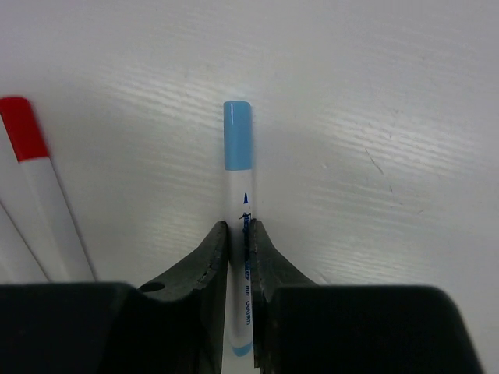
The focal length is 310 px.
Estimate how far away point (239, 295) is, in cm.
14.7
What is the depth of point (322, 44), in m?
0.136
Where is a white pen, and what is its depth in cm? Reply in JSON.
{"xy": [238, 134], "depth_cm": 13.6}
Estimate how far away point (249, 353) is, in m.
0.158
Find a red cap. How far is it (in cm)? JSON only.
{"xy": [16, 111], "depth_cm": 13.9}
